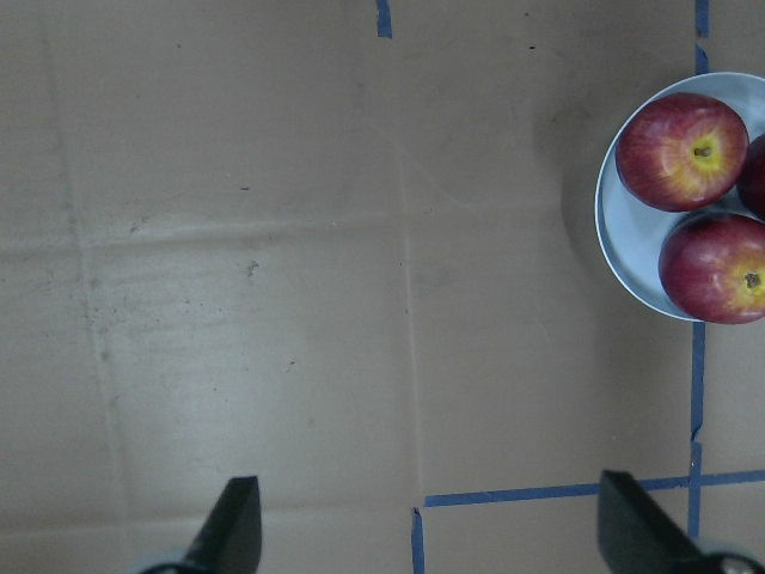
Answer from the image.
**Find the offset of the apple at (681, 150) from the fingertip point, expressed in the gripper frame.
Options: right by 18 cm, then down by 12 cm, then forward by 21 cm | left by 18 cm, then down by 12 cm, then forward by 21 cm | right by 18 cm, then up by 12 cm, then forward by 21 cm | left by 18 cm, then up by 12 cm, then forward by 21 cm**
right by 18 cm, then up by 12 cm, then forward by 21 cm

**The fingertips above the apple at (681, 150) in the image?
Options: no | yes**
no

